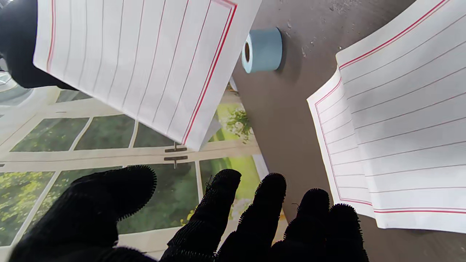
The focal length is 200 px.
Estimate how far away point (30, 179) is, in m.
0.516
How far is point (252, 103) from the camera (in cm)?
66.7
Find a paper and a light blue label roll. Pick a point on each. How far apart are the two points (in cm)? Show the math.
Paper: at (389, 114), depth: about 18.7 cm
Light blue label roll: at (263, 48), depth: about 39.1 cm
Offset across the image: about 17.5 cm
Depth offset = 39.1 - 18.7 = 20.4 cm
Total distance = sqrt(offset across the image^2 + depth offset^2) = sqrt(17.5^2 + 20.4^2) = 26.9 cm
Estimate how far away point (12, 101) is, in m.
0.771
